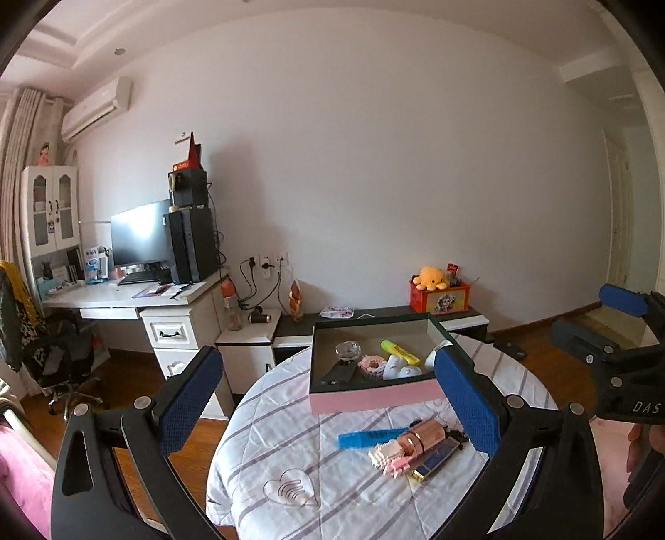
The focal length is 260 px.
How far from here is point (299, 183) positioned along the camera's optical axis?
4.483 feet

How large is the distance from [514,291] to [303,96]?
197.9 centimetres

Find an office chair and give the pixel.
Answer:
(54, 357)

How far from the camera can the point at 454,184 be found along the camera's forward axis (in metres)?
1.379

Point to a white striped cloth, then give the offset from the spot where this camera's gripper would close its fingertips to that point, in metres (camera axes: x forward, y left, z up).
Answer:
(291, 457), offset (0.145, 0.046, -0.212)

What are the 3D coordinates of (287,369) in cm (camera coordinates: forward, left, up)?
(49.0, 7.8, -19.5)

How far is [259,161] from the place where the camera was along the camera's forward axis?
1.332 m

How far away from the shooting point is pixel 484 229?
1.442m

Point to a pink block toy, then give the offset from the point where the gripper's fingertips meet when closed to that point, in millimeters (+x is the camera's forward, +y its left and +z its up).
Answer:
(372, 364), offset (321, -87, -135)

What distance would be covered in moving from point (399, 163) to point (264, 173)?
0.779 meters

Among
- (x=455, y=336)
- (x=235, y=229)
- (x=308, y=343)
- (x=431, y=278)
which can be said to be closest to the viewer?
(x=455, y=336)

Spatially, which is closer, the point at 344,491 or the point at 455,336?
the point at 344,491

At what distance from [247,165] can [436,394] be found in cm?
142.4

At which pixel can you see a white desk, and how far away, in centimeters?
(125, 297), 98.4 centimeters

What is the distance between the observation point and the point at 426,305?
132.4cm

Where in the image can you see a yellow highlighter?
(399, 350)

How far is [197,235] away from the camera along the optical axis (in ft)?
3.769

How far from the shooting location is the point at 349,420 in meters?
0.344

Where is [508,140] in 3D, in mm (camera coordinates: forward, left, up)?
(1302, -1303, 949)

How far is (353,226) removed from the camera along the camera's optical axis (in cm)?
142.6

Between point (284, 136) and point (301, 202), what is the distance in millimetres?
411

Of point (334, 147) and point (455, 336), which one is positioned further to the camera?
point (334, 147)

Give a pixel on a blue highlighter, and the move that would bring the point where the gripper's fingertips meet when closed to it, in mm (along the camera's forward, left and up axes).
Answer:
(370, 437), offset (163, -61, -189)
